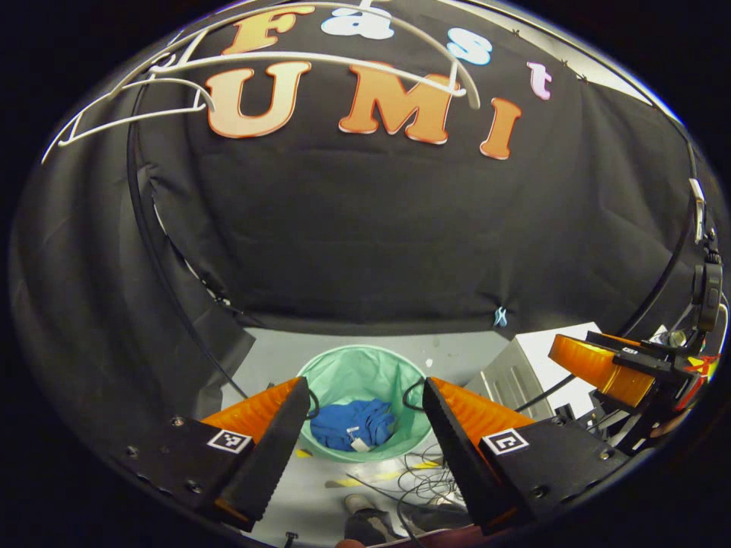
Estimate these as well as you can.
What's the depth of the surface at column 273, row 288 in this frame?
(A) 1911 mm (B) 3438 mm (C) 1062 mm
C
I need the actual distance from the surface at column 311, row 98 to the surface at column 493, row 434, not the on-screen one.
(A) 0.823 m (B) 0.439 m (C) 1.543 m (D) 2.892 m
A
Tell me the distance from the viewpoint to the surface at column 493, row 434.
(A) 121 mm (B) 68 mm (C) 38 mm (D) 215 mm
B
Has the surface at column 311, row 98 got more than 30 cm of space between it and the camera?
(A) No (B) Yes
B
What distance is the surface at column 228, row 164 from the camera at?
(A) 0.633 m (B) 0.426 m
A
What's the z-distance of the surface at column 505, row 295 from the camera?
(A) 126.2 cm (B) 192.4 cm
A
